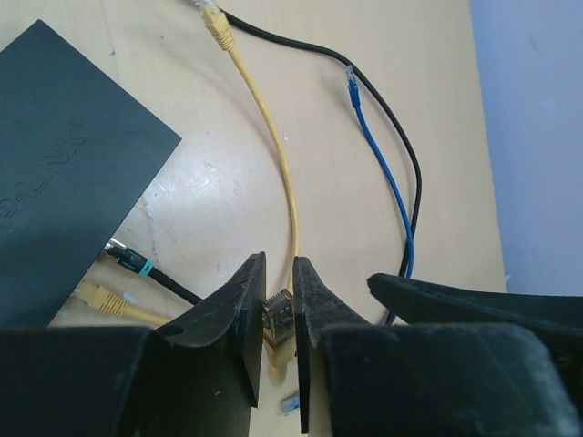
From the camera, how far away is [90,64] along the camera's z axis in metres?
0.209

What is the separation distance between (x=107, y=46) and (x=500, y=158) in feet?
2.106

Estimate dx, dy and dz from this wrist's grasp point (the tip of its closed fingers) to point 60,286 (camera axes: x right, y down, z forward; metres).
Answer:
(-0.124, 0.019, 0.047)

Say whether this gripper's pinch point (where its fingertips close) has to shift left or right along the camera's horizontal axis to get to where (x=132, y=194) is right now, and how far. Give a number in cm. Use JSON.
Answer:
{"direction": "left", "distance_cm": 9.5}

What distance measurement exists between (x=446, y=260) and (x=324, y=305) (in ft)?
1.569

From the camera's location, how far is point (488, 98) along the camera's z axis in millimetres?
631

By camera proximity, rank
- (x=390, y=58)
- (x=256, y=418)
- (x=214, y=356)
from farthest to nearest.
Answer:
(x=390, y=58)
(x=256, y=418)
(x=214, y=356)

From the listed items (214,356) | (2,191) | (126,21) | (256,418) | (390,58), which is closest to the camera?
(214,356)

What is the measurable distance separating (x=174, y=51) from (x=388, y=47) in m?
0.289

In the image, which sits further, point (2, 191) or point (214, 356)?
point (2, 191)

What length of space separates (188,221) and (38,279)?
0.103 meters

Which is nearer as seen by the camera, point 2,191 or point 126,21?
point 2,191

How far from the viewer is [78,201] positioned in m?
0.204

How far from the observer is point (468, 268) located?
56.1 centimetres

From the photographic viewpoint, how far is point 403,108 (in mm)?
461

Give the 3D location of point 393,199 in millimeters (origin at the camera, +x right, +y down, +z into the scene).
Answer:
(123, -29, 440)

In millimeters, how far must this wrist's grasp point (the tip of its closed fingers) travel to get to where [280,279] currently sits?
177

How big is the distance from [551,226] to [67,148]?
2.304 feet

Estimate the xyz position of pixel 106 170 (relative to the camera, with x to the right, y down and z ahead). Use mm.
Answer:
(-113, -32, 213)

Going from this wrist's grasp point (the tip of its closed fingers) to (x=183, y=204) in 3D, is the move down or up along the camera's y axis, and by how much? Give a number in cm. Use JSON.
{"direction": "up", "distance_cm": 3.1}

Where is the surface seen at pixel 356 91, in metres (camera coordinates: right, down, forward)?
(0.064, -0.137, 0.367)

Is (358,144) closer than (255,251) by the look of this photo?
No

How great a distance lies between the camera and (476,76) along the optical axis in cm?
61.0

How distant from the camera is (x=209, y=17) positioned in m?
0.251

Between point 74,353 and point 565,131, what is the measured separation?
2.353 feet

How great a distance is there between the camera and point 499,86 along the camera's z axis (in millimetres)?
617

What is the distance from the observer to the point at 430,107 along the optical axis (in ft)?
1.659
